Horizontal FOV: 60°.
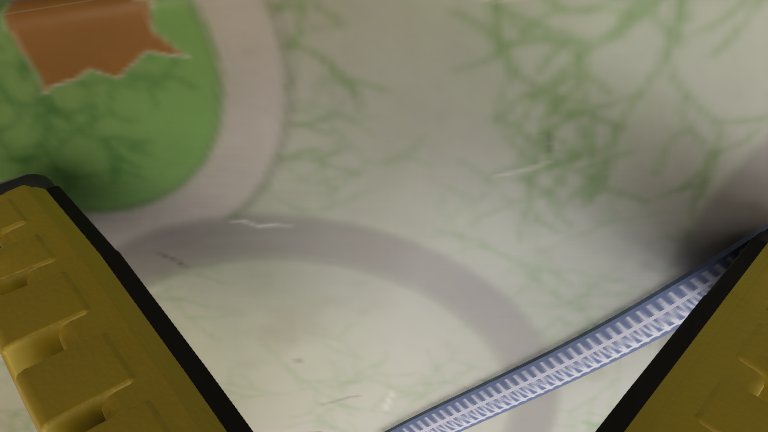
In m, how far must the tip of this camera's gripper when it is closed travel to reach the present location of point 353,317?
0.027

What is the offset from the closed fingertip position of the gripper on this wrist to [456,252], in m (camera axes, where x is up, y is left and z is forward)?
(-0.002, -0.009, 0.005)

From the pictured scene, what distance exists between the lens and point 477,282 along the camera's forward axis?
0.132m

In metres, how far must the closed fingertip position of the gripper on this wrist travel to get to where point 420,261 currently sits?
0.008

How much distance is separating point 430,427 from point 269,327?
49 millimetres

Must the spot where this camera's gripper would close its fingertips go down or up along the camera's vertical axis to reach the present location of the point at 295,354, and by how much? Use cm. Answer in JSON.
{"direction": "down", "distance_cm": 2.6}

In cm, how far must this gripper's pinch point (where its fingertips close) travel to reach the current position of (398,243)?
0.5

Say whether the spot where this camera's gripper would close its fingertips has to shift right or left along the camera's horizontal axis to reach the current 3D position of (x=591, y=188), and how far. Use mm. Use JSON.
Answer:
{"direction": "right", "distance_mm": 32}

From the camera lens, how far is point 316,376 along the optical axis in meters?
0.154

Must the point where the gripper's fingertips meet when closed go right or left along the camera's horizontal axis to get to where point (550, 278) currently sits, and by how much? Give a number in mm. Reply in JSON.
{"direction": "right", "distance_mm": 28}

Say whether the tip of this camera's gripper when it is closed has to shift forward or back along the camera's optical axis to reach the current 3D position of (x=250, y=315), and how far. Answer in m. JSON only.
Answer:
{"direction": "forward", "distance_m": 0.020}

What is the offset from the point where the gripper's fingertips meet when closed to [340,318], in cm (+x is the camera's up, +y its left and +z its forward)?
(-1.7, 1.4, 1.9)

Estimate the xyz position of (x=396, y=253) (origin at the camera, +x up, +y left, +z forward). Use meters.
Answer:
(-0.007, -0.002, 0.128)

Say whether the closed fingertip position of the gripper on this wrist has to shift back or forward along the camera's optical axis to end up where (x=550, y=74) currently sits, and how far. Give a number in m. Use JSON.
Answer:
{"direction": "back", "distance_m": 0.020}

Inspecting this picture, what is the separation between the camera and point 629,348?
0.140m

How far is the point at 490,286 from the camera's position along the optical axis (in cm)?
13.2

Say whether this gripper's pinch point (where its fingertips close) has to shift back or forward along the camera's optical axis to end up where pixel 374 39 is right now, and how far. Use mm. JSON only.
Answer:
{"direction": "back", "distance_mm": 22}

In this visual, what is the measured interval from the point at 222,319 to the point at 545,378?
0.072 meters

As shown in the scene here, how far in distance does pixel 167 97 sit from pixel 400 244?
49mm

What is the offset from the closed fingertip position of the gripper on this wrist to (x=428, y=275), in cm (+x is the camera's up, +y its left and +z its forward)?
(-0.7, -0.4, 0.9)
